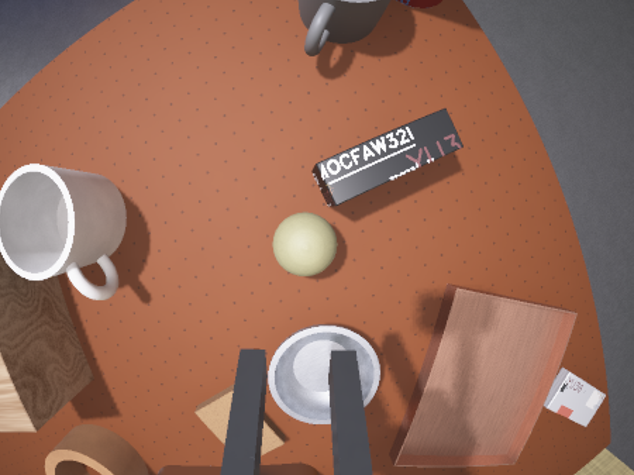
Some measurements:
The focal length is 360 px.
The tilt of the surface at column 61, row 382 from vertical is 0°.
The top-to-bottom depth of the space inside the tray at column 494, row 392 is 0.7 inches.
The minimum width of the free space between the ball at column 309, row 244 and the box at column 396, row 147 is 0.4 inches.
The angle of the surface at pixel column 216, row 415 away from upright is 90°.
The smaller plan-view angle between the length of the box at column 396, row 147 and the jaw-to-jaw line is 26°.
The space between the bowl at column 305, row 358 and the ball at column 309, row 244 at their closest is 1.5 inches.
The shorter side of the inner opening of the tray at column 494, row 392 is 5.7 inches.
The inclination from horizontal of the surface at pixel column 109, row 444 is 90°.
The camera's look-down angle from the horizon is 84°.
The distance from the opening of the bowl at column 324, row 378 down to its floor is 0.9 inches.
